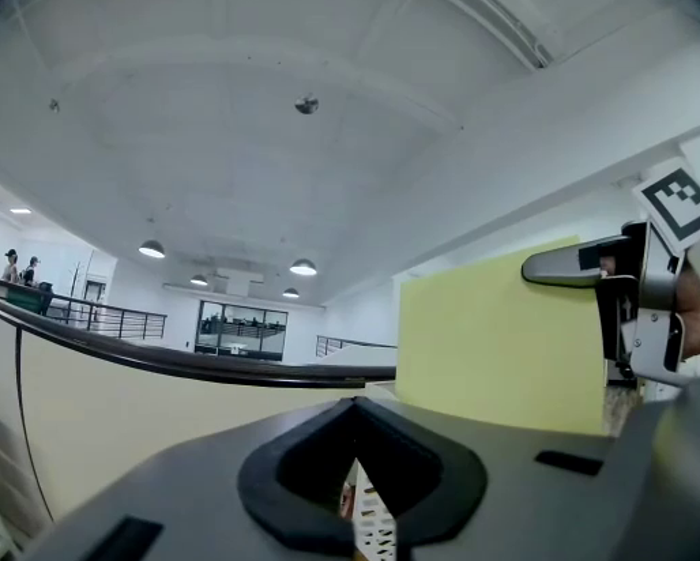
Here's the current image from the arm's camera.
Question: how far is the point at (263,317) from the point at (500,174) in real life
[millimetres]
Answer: Roughly 6580 millimetres.

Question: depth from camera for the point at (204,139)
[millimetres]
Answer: Maybe 2220 millimetres.

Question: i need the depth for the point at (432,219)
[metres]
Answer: The depth is 2.323 metres.

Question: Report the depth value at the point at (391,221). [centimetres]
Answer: It's 322.2 centimetres away.

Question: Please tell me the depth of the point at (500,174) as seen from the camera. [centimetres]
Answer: 148.5 centimetres from the camera.

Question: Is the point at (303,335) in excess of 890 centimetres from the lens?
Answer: no

